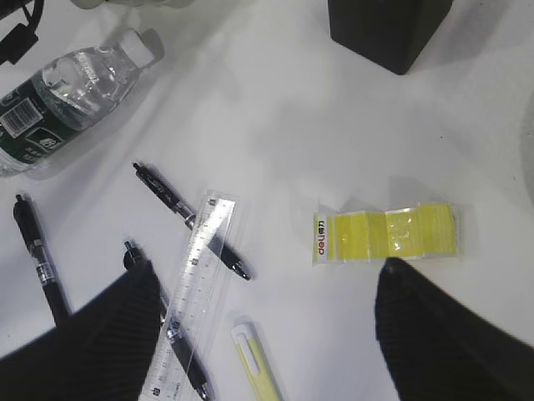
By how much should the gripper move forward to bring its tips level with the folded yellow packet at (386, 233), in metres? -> Something like 0.168 metres.
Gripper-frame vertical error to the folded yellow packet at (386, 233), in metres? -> Move the gripper 0.091 metres down.
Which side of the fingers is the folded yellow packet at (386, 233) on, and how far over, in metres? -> 0.096 metres right, approximately.
